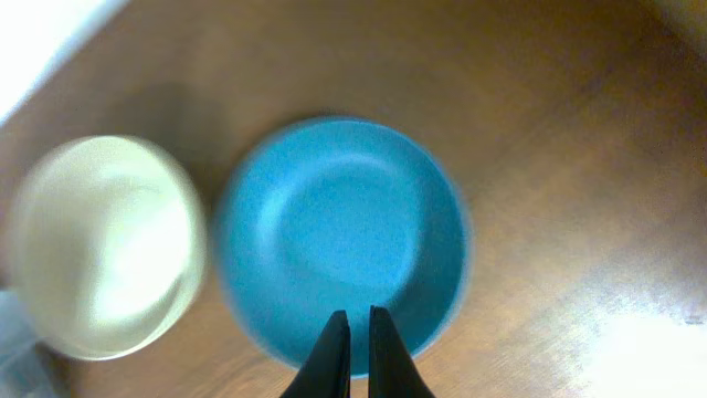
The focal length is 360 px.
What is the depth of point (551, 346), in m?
0.29
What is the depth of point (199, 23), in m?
0.41
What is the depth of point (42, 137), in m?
0.44
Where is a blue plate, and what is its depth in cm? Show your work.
Pixel: (343, 236)
Edges: (227, 293), (457, 195)
Span in the image = sqrt((457 - 227)^2 + (293 - 195)^2) = 250 px
Real span ≈ 21.6 cm
Depth = focal length * real span / span in the image = 360 * 21.6 / 250 = 31.1 cm
